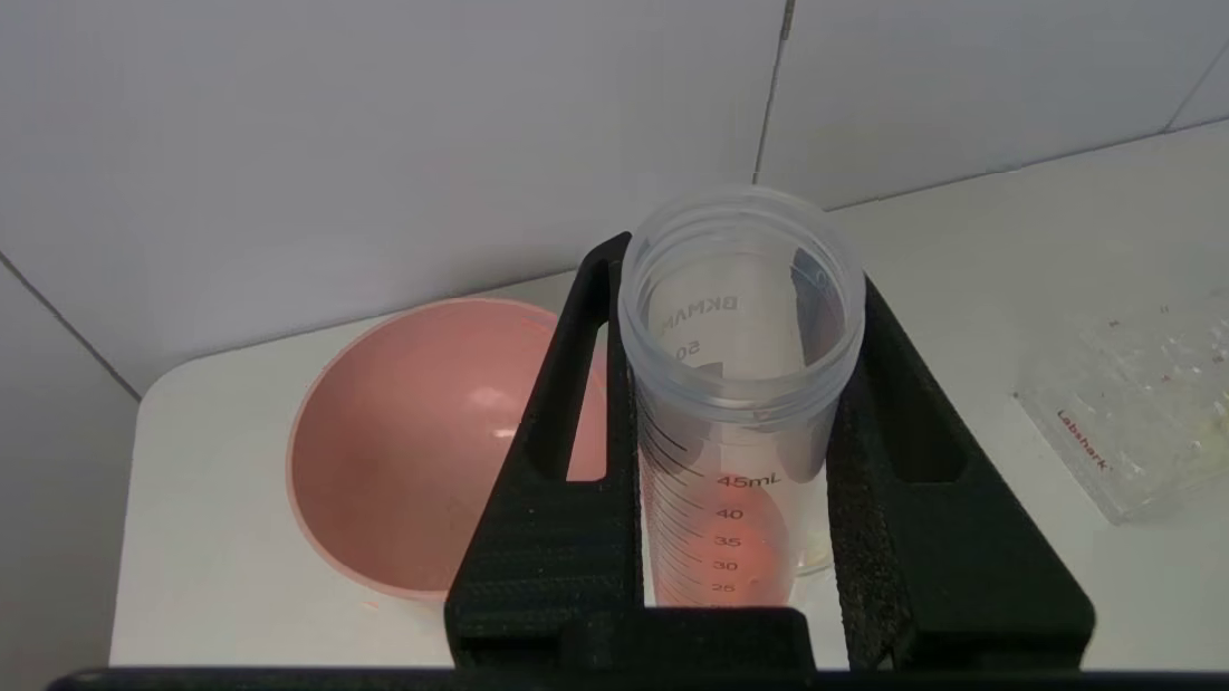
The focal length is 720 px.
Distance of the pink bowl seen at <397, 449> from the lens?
That's 37.5 centimetres.
